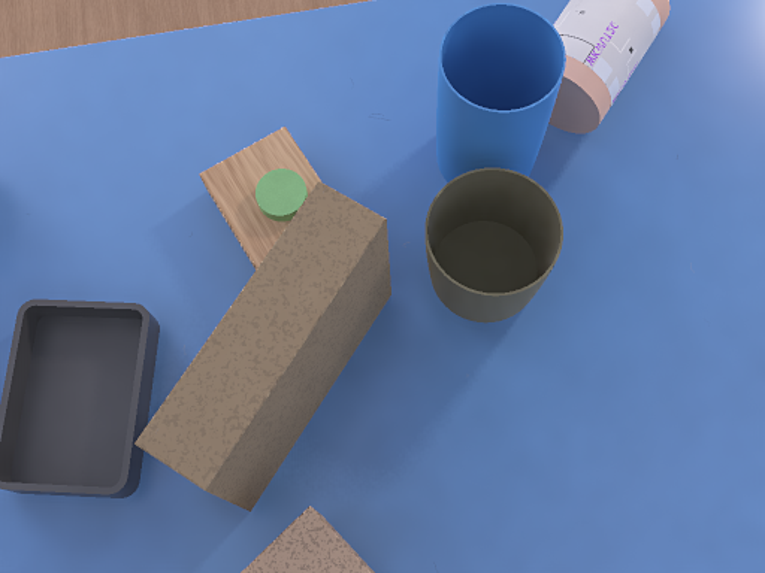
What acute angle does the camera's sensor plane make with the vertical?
roughly 72°
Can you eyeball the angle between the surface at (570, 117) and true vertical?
roughly 0°
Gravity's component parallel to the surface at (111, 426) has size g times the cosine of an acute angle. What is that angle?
roughly 90°
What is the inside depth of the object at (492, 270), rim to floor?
roughly 7.0 cm
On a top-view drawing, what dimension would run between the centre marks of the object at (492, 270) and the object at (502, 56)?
roughly 8.6 cm
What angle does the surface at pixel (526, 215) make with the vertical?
roughly 4°
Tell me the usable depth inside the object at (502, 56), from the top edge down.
roughly 12.0 cm
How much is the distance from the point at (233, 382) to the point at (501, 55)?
roughly 27.4 cm
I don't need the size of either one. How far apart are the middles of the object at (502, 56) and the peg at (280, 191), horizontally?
roughly 14.3 cm
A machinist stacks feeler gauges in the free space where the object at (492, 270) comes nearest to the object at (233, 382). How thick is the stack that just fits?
roughly 2.3 cm
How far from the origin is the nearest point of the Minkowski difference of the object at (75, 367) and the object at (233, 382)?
roughly 3.4 cm
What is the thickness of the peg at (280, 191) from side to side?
roughly 3.3 cm
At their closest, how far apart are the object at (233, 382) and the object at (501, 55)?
roughly 8.5 cm
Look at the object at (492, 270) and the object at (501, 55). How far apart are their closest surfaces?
roughly 0.9 cm
